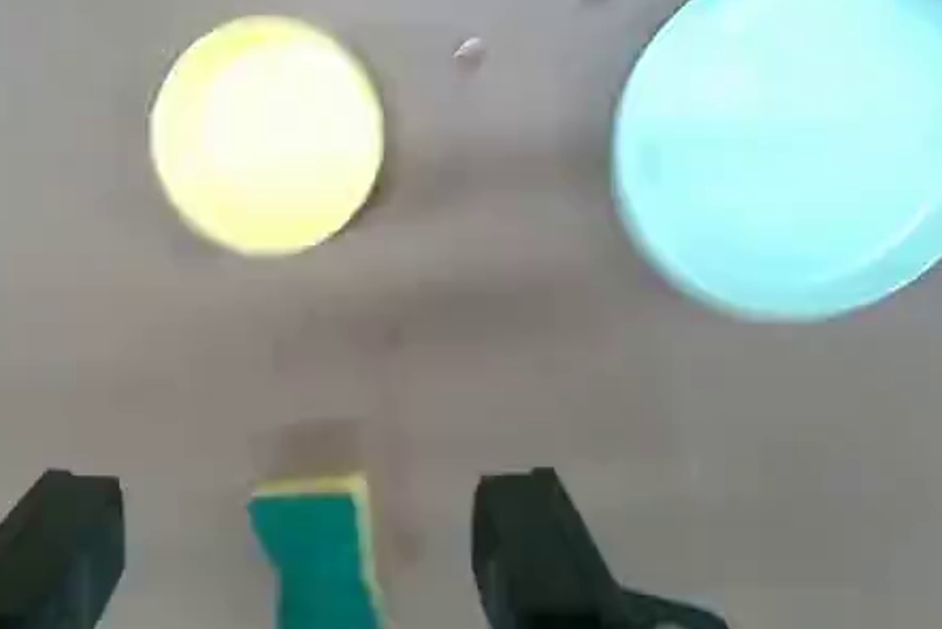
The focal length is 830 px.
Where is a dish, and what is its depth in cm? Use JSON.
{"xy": [267, 133], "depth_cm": 45.9}
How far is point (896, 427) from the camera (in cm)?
45.2
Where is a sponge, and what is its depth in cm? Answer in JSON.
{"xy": [318, 561], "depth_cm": 49.3}
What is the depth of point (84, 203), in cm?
49.4
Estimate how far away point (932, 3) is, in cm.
39.2
